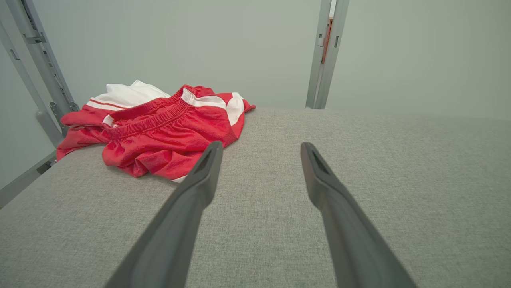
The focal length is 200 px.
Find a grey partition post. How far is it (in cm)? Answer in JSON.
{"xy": [341, 16], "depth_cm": 60.7}
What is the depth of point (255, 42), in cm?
66.6
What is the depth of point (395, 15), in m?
0.59
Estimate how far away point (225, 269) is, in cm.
17.1
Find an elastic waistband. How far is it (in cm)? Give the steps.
Position in the image: (174, 103)
Edge pixels: (106, 131), (184, 101)
Span in pixels = sqrt((184 - 106)^2 + (131 - 101)^2) = 84 px
Real span ≈ 12.3 cm
Distance from the camera = focal length * real span / span in pixels = 200 * 12.3 / 84 = 29.3 cm
